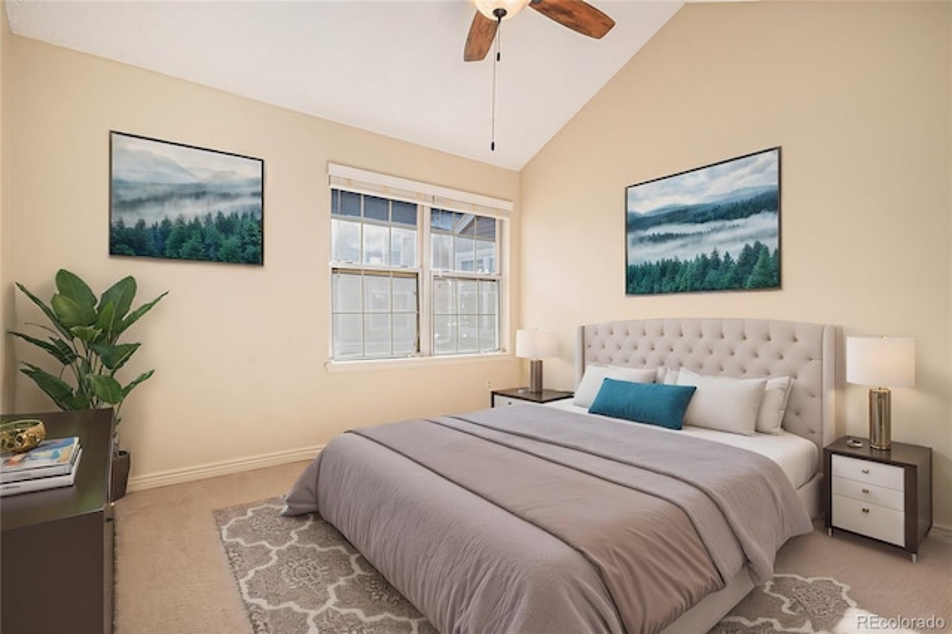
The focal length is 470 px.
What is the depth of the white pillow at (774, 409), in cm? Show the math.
Edge pixels: (780, 376), (767, 434)
True size ~ 35.9 cm
Size in pixels = sqrt((780 - 767)**2 + (434 - 376)**2) = 59 px
Distance = focal length * true size / size in pixels = 470 * 35.9 / 59 = 286.0 cm
